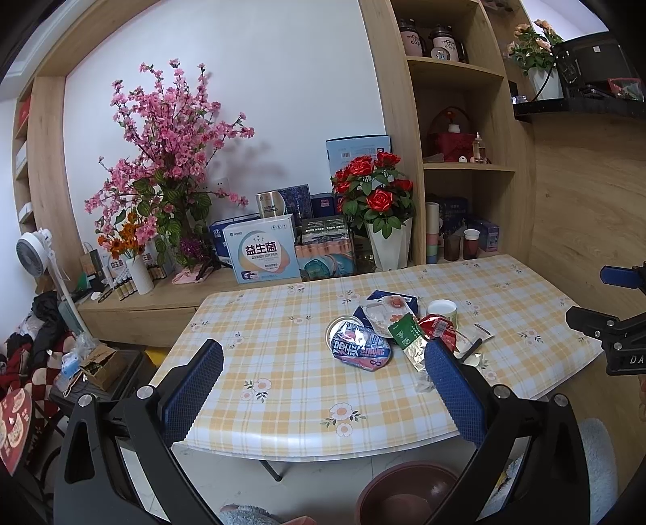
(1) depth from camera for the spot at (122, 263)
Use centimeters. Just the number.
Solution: 117
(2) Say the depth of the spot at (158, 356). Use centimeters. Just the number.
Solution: 106
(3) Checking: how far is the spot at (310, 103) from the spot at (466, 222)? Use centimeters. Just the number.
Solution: 91
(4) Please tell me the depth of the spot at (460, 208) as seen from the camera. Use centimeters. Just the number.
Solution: 101
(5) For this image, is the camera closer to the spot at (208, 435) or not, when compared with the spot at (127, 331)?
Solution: yes
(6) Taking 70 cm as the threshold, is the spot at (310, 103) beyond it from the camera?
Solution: yes
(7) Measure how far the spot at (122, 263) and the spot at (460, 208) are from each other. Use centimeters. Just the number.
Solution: 189
